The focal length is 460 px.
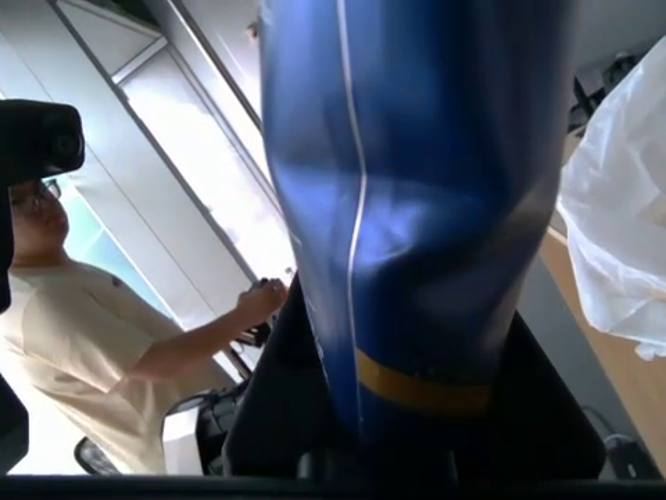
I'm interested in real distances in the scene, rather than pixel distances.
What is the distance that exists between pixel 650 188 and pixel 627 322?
18.2 cm

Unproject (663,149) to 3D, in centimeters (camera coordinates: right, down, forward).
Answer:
(30.0, -9.1, 39.4)

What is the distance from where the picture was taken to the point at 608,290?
1.077 feet

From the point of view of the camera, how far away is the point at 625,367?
3.347 feet

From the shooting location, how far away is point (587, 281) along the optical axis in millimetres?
346

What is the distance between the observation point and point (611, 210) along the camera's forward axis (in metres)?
0.38

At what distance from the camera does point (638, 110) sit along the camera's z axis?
372 mm

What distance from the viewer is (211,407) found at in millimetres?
574

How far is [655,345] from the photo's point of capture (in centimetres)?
26.5

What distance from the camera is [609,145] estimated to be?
372 mm

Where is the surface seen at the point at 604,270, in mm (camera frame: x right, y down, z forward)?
(204, 15, 330)

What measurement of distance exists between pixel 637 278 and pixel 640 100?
6.52 inches

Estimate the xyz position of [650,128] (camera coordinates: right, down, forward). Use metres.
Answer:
(0.278, -0.107, 0.382)

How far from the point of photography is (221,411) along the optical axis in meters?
0.57
